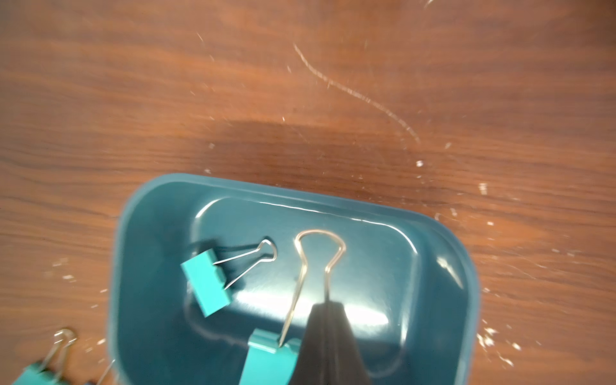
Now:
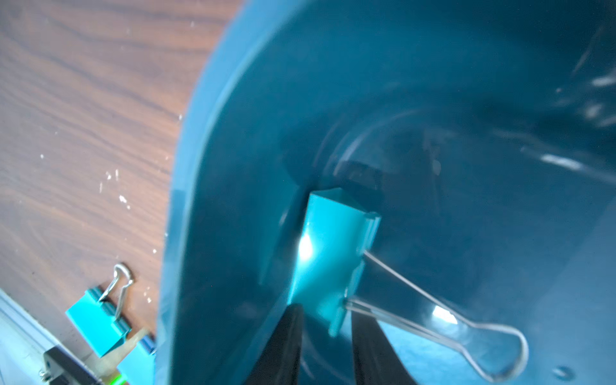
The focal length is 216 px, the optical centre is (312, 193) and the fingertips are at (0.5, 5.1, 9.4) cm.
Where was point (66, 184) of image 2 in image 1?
[12, 282]
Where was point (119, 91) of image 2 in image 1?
[68, 209]
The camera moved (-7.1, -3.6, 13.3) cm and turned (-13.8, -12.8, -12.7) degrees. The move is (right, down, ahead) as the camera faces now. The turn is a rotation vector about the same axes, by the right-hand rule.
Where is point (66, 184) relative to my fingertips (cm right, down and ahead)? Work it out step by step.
Same point in image 1: (12, 282)
Lens distortion: small
With the camera's turn undone = (12, 282) rotated by (13.8, 12.8, 12.7) degrees = (123, 167)
Parallax in x = 123 - 66 = 57 px
Pixels from centre = 123 - 312 = -189 px
Depth = (focal length * move right - pixels from centre * move ahead) / parallax = (216 * (-7.1) - (-189) * 13.3) / 57 = (-1533.6 - (-2513.7)) / 57 = 980.1 / 57 = 17.2 cm
Right of the camera = (x - centre x) * depth / focal length = (66 - 312) * 17.2 / 216 = -19.6 cm
Down from the camera = (y - centre y) * depth / focal length = (184 - 193) * 17.2 / 216 = -0.7 cm
Offset = (right, down, depth) - fingertips = (-19.6, -0.7, 17.2) - (0.5, 5.1, 9.4) = (-20.1, -5.8, 7.8) cm
Would the fingertips close on that exact spot? no
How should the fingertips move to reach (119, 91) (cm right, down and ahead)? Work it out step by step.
Same point in image 1: (68, 209)
Lens distortion: small
With the camera's turn undone = (68, 209) rotated by (13.8, 12.8, 12.7) degrees = (158, 117)
Parallax in x = 158 - 119 = 39 px
Pixels from centre = 158 - 312 = -154 px
Depth = (focal length * move right - pixels from centre * move ahead) / parallax = (216 * (-7.1) - (-154) * 13.3) / 39 = (-1533.6 - (-2048.2)) / 39 = 514.6 / 39 = 13.2 cm
Right of the camera: about -11.9 cm
Down from the camera: about -5.8 cm
Offset = (right, down, depth) - fingertips = (-11.9, -5.8, 13.2) - (0.5, 5.1, 9.4) = (-12.4, -10.9, 3.8) cm
Would the fingertips close on that exact spot? no
